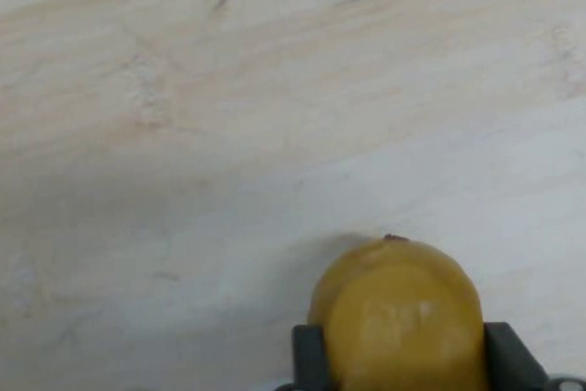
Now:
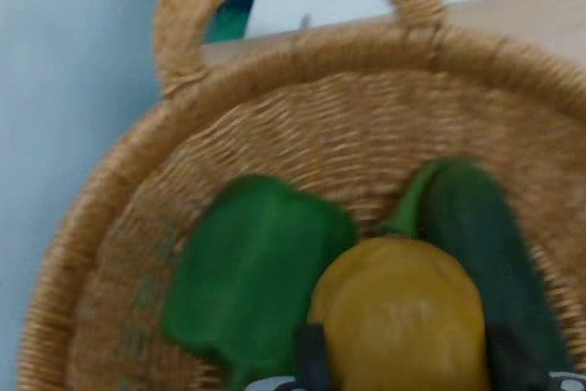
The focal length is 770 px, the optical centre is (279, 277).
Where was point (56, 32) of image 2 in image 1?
out of view
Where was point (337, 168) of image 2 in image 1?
out of view
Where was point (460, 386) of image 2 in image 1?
moved
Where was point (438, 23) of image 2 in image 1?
out of view
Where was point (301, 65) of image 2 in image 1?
out of view
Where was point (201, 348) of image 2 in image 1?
out of view
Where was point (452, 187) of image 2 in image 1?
out of view
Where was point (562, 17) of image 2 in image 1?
out of view
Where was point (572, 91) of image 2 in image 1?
out of view
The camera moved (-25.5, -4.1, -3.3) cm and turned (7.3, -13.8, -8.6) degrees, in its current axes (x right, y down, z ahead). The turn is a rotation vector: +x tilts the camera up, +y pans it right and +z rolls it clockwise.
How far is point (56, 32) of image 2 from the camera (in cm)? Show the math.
Same point in image 1: out of view, so can't triangulate
Estimated depth ≈ 46.7 cm
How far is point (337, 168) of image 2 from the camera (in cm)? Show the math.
Same point in image 1: out of view, so can't triangulate
Estimated depth ≈ 32.7 cm
